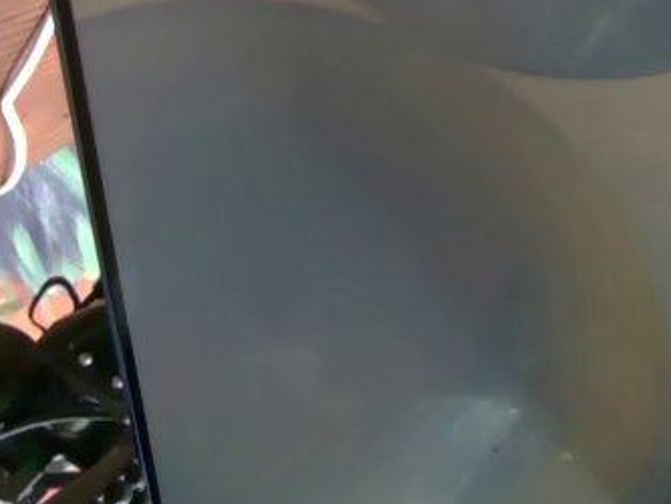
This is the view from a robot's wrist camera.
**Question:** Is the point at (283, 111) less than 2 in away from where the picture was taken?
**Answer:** No

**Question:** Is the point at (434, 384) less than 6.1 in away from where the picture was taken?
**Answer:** Yes

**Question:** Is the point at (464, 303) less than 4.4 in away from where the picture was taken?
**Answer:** Yes

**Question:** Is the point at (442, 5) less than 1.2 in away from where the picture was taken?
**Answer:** No

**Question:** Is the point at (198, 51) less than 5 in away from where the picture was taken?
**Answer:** Yes

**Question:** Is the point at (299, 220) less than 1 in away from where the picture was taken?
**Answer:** No

